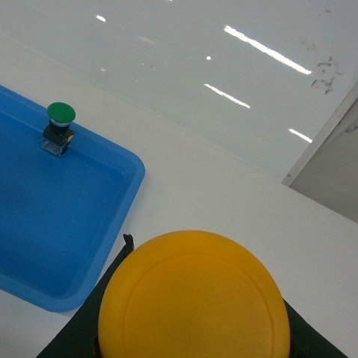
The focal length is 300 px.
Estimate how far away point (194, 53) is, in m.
0.558
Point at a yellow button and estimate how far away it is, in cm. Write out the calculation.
Position in the image: (195, 298)
Edges: (103, 294), (280, 294)
Size in pixels = 280 − 103 = 177 px
Physical size ≈ 3.9 cm
Distance = focal length × physical size / size in pixels = 300 × 3.9 / 177 = 6.6 cm
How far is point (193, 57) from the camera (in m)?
0.561
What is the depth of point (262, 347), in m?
0.061
